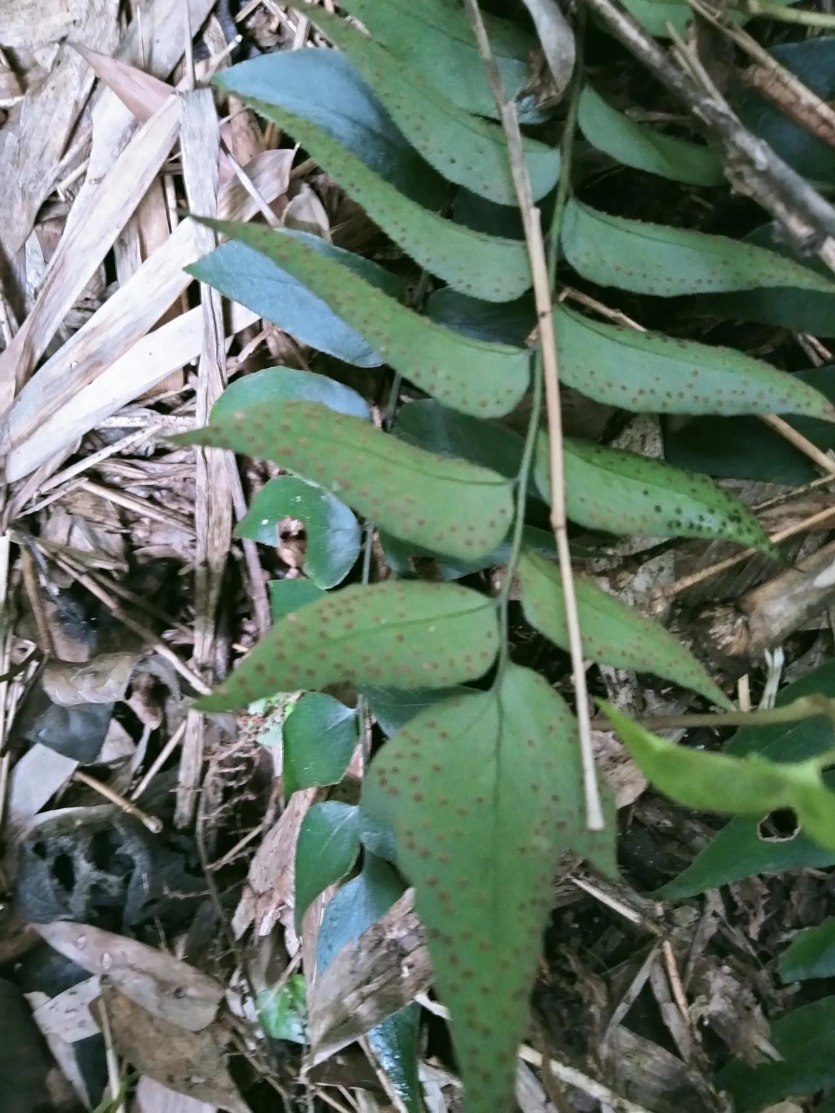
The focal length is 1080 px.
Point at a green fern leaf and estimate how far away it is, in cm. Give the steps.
Position in the image: (374, 474)
Edge pixels: (212, 416), (508, 526)
Apparent size = sqrt((508 - 212)^2 + (526 - 416)^2) = 316 px
True size ≈ 9.3 cm
Depth = focal length * true size / apparent size = 1080 * 9.3 / 316 = 31.8 cm
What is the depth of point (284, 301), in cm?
40.5
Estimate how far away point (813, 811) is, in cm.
27.9
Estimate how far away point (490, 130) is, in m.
0.361
